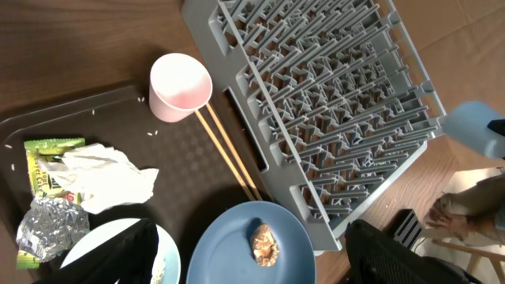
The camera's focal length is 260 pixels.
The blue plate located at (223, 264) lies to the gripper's left.
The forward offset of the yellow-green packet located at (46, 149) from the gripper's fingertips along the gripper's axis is 0.182 metres.
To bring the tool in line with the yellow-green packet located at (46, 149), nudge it left.
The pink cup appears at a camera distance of 0.365 metres.
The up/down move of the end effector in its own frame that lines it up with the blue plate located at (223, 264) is 0.247 metres down.
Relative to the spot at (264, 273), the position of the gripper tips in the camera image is higher.
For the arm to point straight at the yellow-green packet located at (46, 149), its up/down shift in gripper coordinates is 0.061 metres down.
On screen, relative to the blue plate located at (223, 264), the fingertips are higher.
